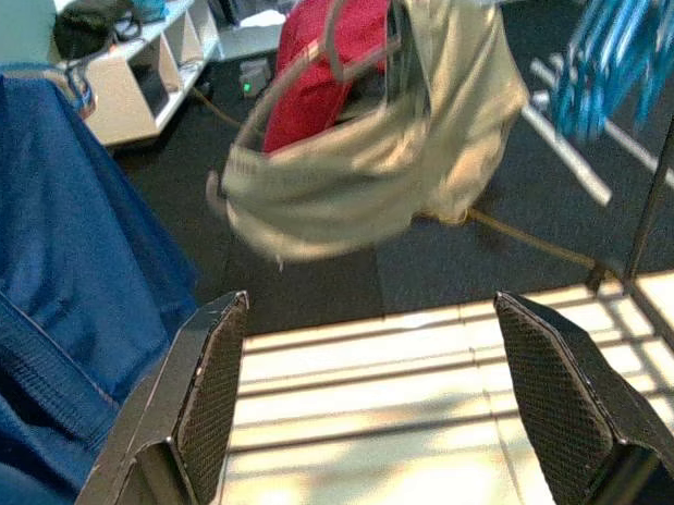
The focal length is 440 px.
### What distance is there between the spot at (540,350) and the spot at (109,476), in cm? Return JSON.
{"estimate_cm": 8.1}

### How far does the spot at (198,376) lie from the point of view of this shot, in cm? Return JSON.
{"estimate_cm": 7.8}

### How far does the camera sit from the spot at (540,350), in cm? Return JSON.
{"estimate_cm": 9.0}

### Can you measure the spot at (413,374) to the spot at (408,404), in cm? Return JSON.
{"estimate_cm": 6.1}

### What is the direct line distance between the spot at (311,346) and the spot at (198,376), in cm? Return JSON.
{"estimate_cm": 89.5}

